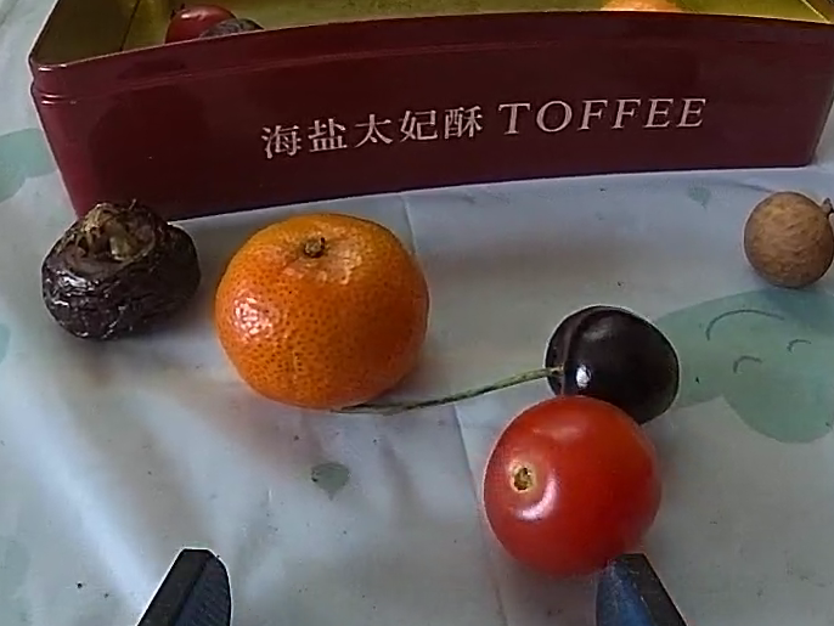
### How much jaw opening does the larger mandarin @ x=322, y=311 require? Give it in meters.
0.043

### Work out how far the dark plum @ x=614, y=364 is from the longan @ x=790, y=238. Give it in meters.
0.069

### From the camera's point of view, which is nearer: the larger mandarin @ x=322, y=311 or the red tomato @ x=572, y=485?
red tomato

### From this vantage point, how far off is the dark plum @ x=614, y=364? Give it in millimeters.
137

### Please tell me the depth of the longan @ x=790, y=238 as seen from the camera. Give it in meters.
0.165

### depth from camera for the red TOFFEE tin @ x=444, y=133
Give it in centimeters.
18.8

